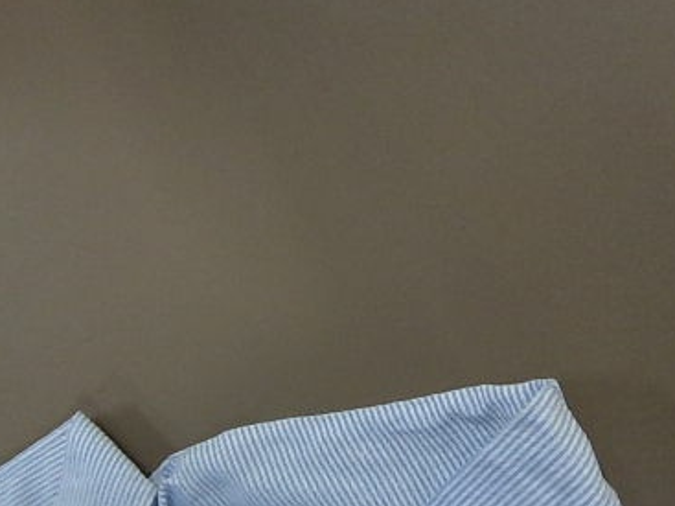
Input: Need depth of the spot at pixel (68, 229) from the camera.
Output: 350 mm
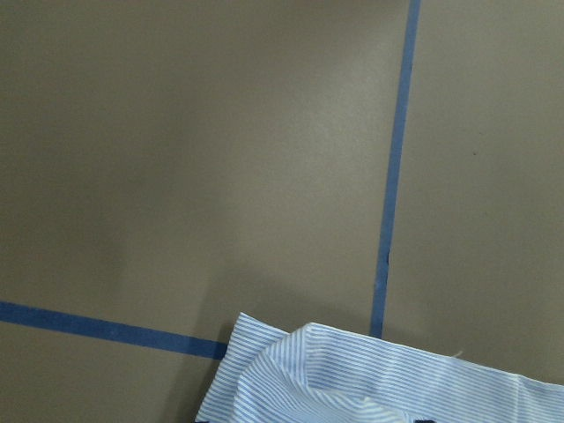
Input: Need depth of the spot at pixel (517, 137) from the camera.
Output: 356 mm
